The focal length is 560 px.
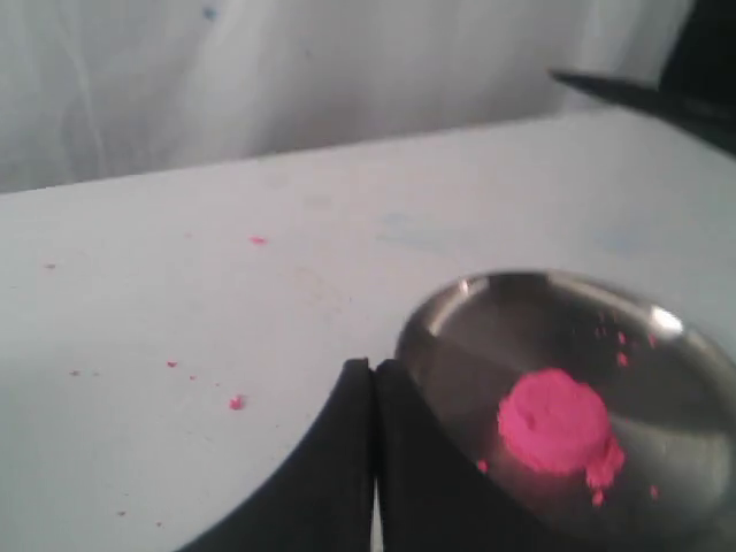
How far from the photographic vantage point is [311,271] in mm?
503

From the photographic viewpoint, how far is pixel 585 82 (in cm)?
85.1

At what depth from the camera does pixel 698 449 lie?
37.6cm

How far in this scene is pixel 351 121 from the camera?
2.458 feet

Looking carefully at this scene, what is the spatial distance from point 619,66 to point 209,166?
24.95 inches

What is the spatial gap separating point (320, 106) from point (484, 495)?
688mm

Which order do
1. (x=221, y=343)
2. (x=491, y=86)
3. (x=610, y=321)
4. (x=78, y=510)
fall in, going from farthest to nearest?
(x=491, y=86), (x=610, y=321), (x=221, y=343), (x=78, y=510)

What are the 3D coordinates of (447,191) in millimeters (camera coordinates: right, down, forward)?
(91, -66, 631)

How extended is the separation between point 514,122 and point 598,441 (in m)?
0.535

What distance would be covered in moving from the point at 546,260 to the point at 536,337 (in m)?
0.111

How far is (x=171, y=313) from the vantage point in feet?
1.461

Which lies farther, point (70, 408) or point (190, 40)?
point (190, 40)

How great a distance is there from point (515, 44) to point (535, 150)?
6.10 inches

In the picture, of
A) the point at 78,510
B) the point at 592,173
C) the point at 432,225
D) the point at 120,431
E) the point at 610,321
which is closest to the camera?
the point at 78,510

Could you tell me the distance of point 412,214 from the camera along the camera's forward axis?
1.930ft

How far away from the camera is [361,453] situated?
8.1cm

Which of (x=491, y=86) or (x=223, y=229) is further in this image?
(x=491, y=86)

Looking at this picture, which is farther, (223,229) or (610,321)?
(223,229)

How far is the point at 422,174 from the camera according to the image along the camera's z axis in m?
0.659

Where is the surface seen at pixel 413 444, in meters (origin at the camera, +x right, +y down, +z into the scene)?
(0.007, 0.028, 0.083)

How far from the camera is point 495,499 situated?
0.069 metres

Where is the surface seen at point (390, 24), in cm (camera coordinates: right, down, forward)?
(2.9, -27.2, 68.4)

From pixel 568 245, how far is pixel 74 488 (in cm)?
45.9
